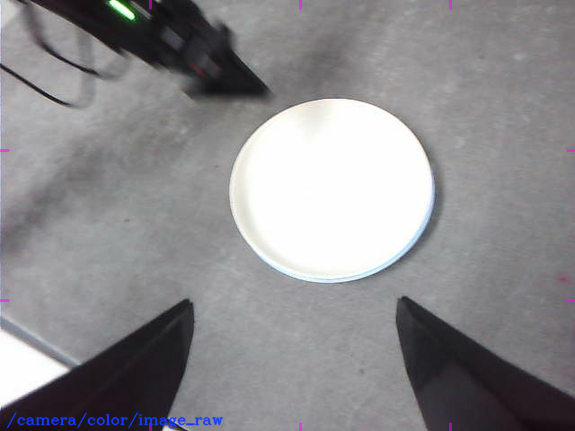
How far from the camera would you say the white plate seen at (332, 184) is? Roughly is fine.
17 inches

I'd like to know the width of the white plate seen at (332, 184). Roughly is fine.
8 inches

